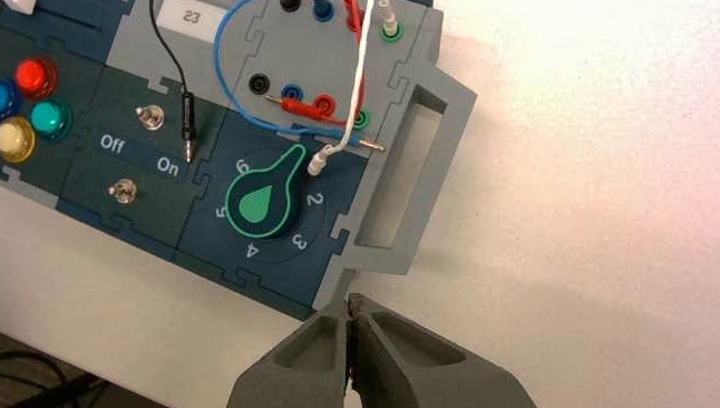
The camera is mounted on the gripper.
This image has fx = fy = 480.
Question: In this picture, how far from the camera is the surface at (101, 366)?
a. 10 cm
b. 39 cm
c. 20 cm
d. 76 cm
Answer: b

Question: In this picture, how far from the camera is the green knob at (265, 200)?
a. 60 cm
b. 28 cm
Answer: b

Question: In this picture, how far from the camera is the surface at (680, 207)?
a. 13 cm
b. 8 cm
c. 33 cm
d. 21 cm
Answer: c

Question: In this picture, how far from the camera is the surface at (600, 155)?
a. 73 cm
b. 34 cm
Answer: b

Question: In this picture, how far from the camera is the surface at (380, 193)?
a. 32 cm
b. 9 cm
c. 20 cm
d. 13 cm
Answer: a

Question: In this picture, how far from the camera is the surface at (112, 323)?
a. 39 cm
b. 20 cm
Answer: a

